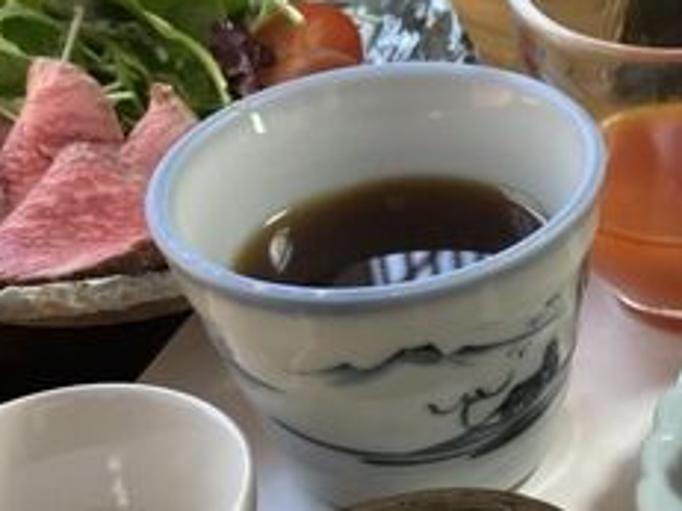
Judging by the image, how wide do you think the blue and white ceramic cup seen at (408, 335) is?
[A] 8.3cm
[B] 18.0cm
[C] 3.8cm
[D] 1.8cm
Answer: A
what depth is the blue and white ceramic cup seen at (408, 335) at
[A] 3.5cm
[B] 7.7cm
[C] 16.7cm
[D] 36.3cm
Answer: D
